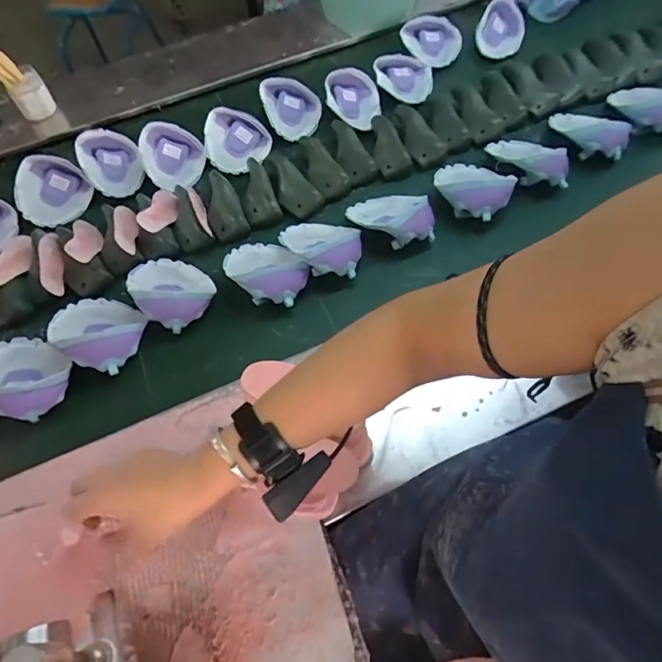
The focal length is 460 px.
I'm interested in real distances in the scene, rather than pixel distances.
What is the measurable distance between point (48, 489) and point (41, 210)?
0.586 m

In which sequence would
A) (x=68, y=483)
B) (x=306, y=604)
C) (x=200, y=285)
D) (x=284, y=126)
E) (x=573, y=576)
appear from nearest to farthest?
(x=573, y=576), (x=306, y=604), (x=68, y=483), (x=200, y=285), (x=284, y=126)

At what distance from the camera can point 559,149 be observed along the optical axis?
89.1 cm

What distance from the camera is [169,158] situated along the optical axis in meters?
1.002

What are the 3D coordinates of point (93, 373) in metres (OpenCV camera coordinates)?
(-0.378, 0.068, 0.735)

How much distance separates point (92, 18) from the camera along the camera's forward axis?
2.202 m

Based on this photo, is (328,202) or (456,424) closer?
(456,424)

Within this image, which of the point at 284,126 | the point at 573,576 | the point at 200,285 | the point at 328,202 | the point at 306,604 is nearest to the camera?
the point at 573,576

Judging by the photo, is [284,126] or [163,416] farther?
[284,126]

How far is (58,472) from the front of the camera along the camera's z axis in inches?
25.18

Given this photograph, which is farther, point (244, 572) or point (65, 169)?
point (65, 169)

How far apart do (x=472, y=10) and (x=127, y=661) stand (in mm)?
1666

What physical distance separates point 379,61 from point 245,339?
779 millimetres

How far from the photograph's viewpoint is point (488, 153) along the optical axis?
0.932 meters

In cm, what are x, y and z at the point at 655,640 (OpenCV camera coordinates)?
(14.2, 13.5, 20.2)

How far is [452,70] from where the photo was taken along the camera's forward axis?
1.166 meters

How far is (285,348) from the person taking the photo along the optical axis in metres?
0.752

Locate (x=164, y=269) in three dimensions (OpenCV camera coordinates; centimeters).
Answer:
(-30.3, -11.3, 83.8)

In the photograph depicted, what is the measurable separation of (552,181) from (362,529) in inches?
28.62

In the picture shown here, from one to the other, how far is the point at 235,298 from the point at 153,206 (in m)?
0.277

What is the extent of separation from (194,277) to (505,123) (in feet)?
2.436

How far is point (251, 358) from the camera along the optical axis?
0.743m

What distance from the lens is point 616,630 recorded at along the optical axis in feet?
0.720
